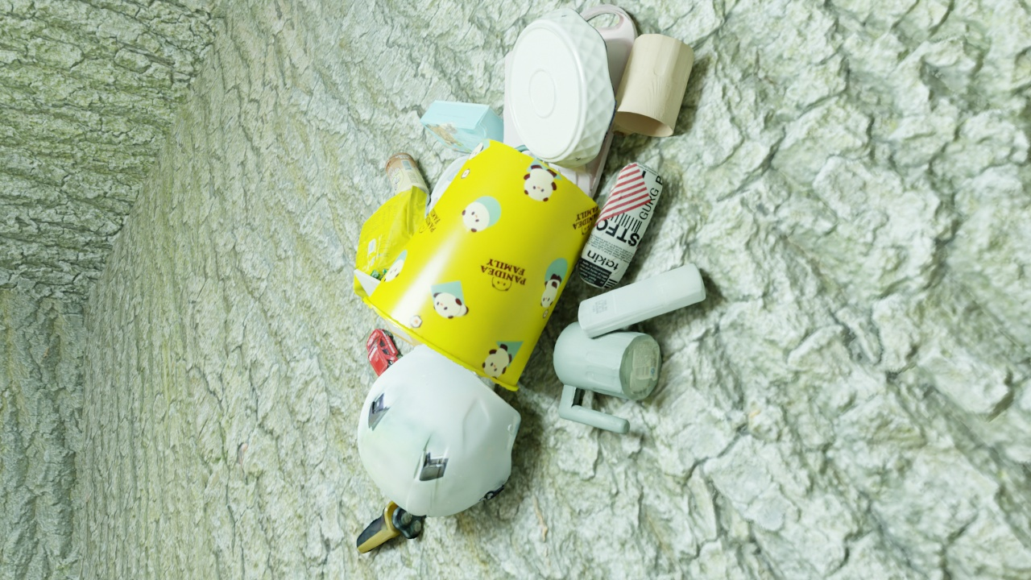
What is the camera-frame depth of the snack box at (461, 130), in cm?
122.8
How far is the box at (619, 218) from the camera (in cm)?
94.5
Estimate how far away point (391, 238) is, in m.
1.257
